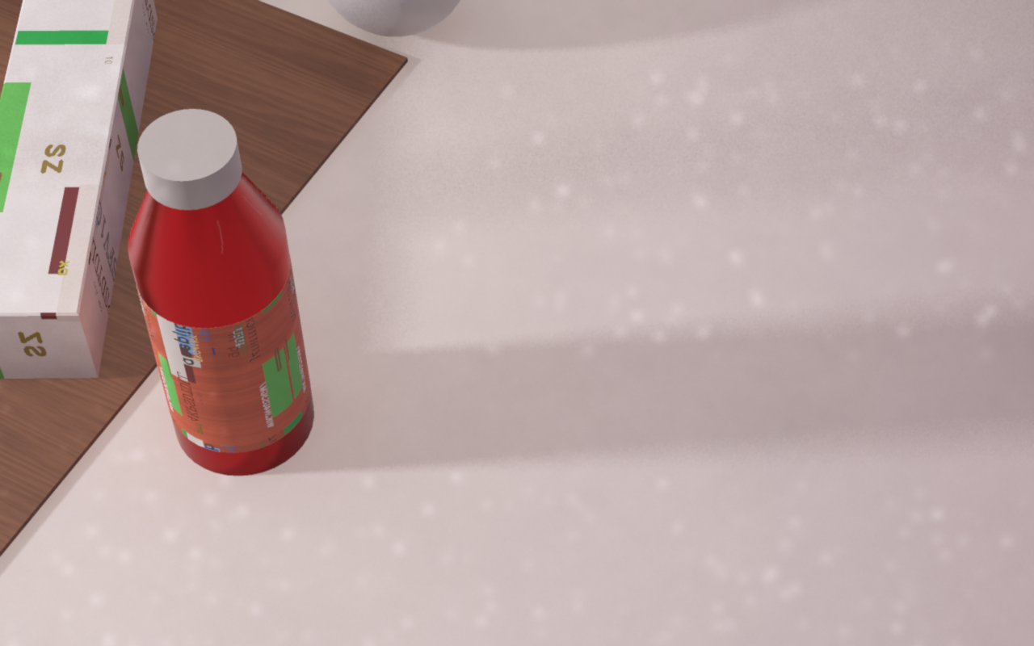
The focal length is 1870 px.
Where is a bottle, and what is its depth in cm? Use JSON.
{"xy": [219, 299], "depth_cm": 58.7}
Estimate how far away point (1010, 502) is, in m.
0.66
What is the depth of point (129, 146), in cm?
74.8
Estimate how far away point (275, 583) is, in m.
0.64
